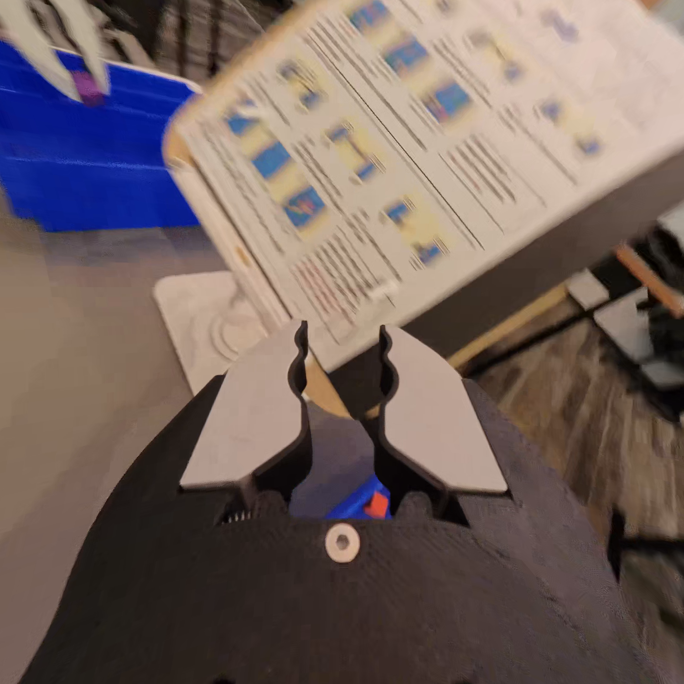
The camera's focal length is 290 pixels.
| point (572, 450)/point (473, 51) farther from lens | point (572, 450) |
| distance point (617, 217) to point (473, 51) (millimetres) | 177 |
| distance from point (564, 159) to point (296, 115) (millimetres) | 218 |
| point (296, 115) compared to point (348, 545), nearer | point (348, 545) |
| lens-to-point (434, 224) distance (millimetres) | 220 |
